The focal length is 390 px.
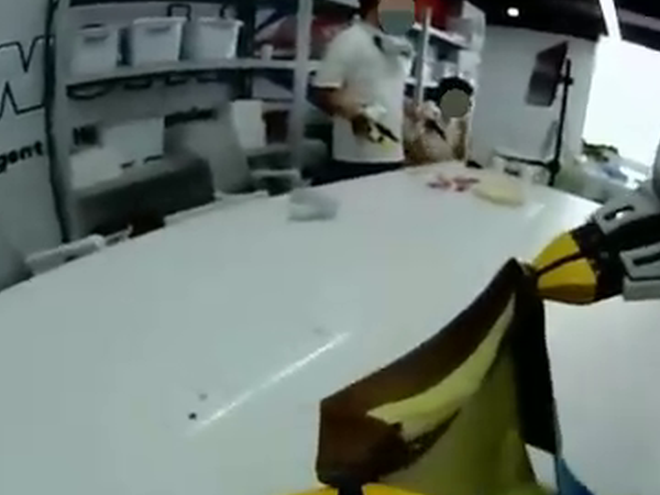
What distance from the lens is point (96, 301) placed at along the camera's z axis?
2.017 feet

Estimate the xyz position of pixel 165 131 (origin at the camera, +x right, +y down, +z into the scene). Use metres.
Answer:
(-1.055, -0.778, 2.292)

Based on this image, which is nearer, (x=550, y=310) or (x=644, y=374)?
(x=644, y=374)

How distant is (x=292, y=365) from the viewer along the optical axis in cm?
48.9

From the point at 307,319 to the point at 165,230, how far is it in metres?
0.54

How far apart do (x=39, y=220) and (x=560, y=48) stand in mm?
3089

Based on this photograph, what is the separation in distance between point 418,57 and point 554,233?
286.3cm

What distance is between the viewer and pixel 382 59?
1.56m

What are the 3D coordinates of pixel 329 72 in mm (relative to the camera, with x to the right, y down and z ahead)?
(-15, -773, 1594)

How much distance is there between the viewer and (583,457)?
1.090ft

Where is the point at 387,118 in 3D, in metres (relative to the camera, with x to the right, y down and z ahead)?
(0.242, -0.574, 1.641)

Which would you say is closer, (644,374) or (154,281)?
(644,374)

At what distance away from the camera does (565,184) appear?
2918mm

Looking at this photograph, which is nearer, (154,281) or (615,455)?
(615,455)

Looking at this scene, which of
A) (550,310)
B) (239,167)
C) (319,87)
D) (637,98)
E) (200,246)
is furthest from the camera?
(637,98)

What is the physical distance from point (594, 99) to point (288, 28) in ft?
13.53

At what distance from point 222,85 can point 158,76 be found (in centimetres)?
54.0

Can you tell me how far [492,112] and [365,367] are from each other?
5.31 m

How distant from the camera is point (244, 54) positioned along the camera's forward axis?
2694 mm

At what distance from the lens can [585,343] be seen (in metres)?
0.54

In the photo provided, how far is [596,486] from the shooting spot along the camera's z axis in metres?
0.29

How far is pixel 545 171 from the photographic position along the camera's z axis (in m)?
1.90

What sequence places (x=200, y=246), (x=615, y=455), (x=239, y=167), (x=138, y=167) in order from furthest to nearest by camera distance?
(x=239, y=167), (x=138, y=167), (x=200, y=246), (x=615, y=455)
